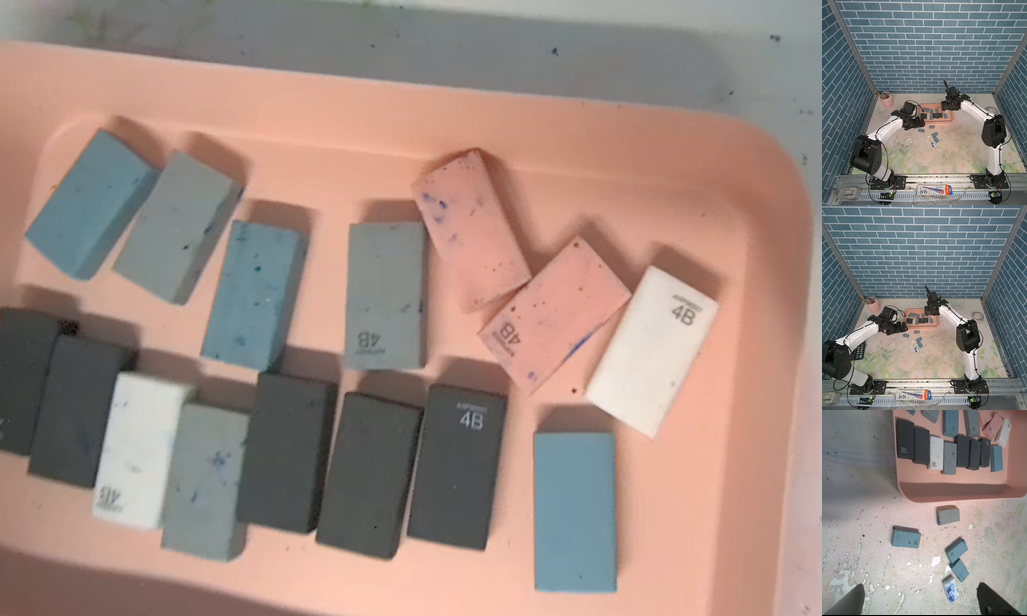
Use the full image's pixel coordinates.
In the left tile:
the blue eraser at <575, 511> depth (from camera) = 20.6 cm
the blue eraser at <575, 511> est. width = 2.5 cm
